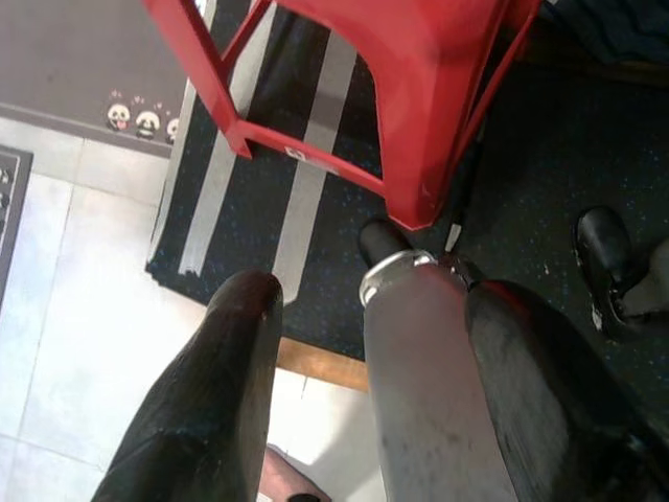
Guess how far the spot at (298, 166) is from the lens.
0.642 metres
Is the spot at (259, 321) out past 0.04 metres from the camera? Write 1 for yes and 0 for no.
1
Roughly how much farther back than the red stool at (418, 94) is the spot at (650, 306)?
0.250 metres
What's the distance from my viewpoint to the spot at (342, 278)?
0.657 metres
